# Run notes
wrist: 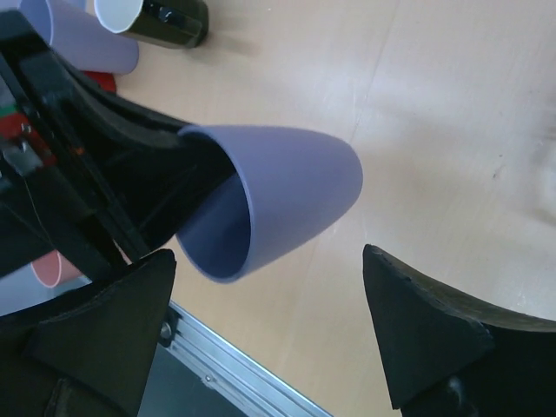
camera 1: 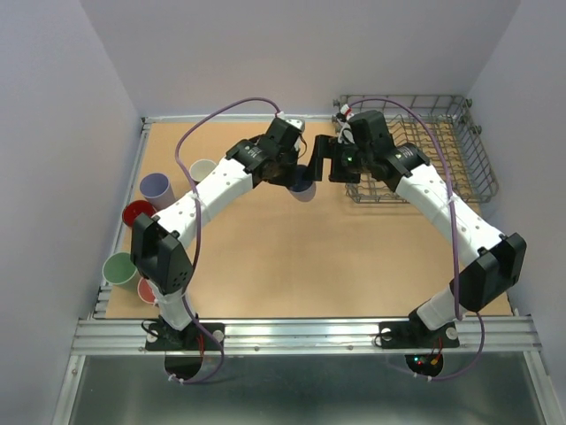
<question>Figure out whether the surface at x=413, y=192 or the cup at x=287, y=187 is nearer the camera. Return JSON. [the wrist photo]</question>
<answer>{"value": "cup at x=287, y=187"}</answer>
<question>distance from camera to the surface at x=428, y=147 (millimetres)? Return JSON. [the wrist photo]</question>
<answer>{"value_mm": 323}</answer>
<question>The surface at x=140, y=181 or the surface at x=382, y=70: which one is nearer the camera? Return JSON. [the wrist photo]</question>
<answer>{"value": "surface at x=140, y=181"}</answer>
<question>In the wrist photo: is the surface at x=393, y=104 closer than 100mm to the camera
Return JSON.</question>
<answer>{"value": false}</answer>
